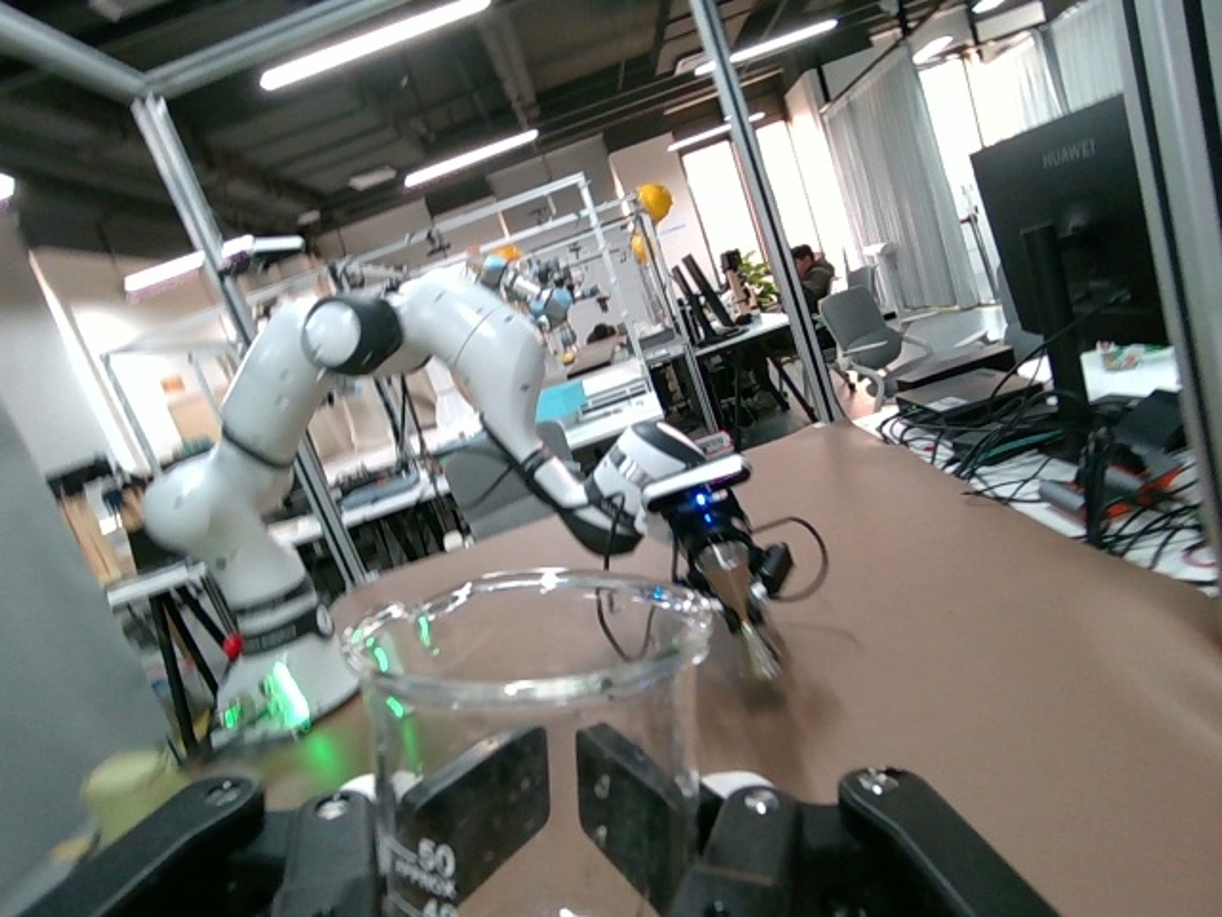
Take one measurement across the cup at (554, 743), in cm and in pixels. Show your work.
Actual span ≈ 4.5 cm
Endpoints: (377, 743), (694, 743)
Span in pixels = 694 − 377 = 317 px
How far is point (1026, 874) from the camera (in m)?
0.458
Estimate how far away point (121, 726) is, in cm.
171.1
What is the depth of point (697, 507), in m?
0.741
